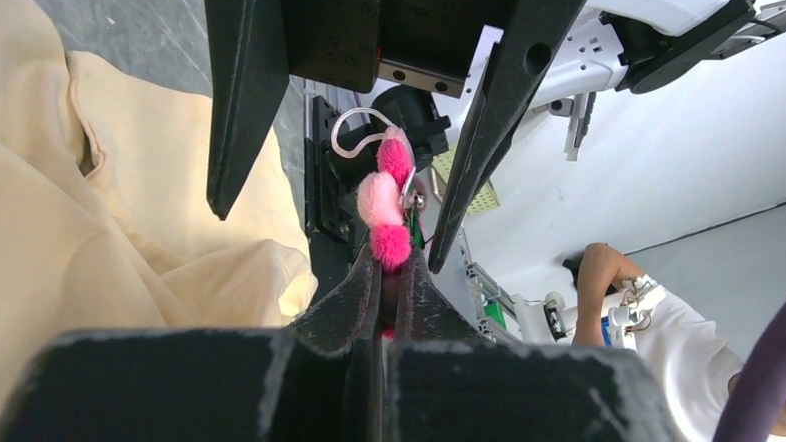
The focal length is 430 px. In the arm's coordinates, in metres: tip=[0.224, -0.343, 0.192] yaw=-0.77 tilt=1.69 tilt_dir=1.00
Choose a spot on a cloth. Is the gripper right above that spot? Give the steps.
Cloth: at (121, 257)
Where the gripper would land: (93, 387)
Gap right in the image ≈ -0.035 m (measured in the arm's xy plane; from this camera angle, the point appears right of the landing spot)
Gap up in the image ≈ 0.040 m
Image right, in the arm's axes = (cos(yaw), sin(yaw)) = (cos(-0.77), sin(-0.77)) = (0.718, -0.696)
Image up, in the arm's axes = (-sin(yaw), cos(yaw)) = (0.696, 0.718)
Move = gap right × image right + gap up × image up = -0.035 × (0.718, -0.696) + 0.040 × (0.696, 0.718) = (0.003, 0.053) m
New position = tip + move = (0.224, -0.343) + (0.003, 0.053) = (0.227, -0.290) m
Length of the move = √(0.003² + 0.053²) = 0.053 m
Lined up (within 0.02 m)? 0.053 ≥ 0.02, so no
